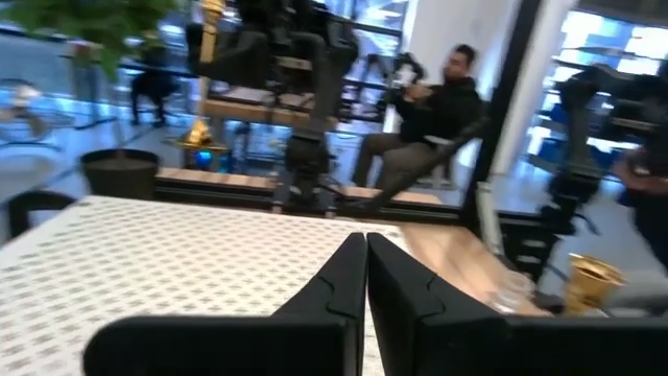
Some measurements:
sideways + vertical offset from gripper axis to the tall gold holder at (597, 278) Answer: Right 17.0 cm; down 8.0 cm.
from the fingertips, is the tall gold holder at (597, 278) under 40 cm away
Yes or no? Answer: Yes.
